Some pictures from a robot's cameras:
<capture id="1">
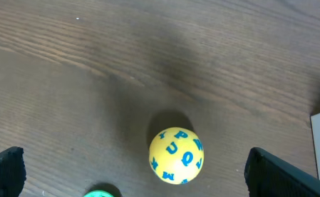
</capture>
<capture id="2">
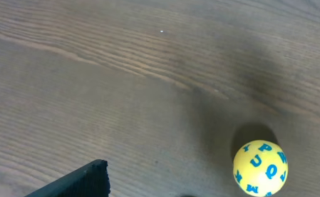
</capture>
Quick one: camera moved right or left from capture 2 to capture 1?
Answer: Right.
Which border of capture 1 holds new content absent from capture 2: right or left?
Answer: Right.
